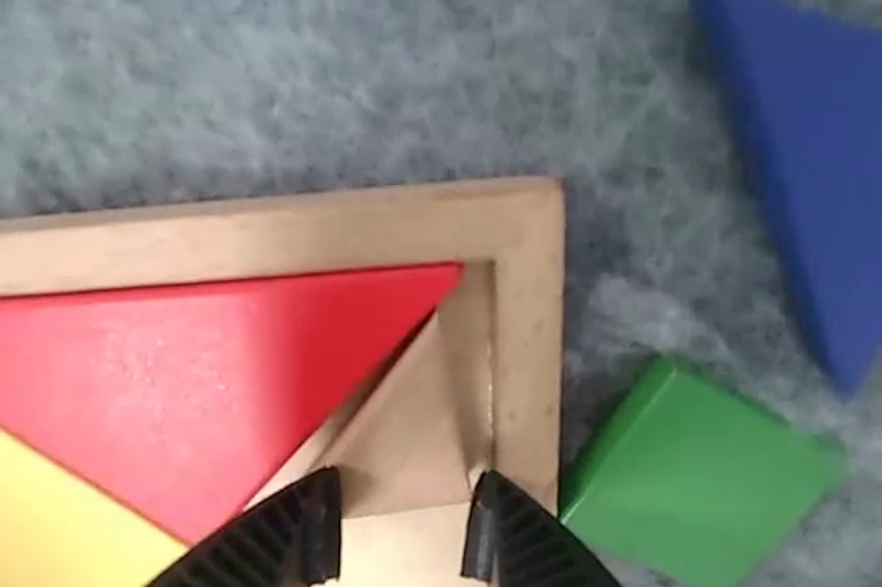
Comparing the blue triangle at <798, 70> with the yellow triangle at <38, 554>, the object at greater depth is the yellow triangle.
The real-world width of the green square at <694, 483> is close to 0.037m.
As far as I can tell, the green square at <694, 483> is 0.122m from the camera.
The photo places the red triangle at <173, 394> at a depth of 0.116m.
